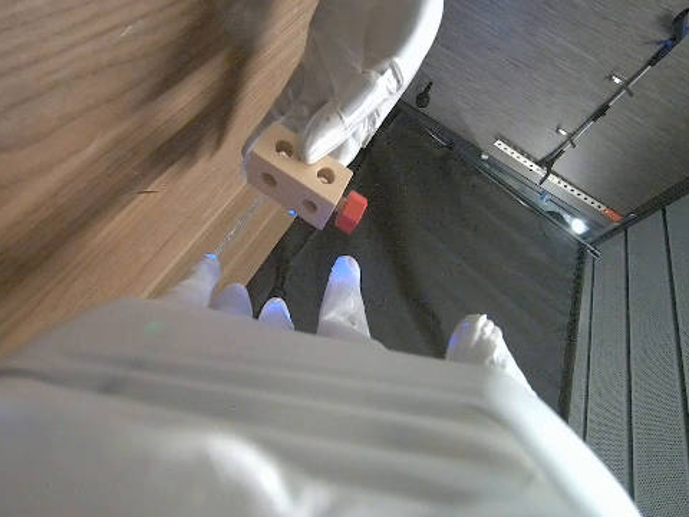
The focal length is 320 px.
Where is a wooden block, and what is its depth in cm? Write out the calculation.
Location: (302, 185)
Edges: (254, 147), (338, 202)
Span in the image = √((338 − 254)² + (202 − 147)²) = 100 px
Physical span ≈ 6.7 cm
Distance from the camera = focal length × physical span ÷ span in the image = 320 × 6.7 ÷ 100 = 21.4 cm
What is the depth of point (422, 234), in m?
0.913
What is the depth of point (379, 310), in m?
0.779
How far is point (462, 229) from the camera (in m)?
0.960
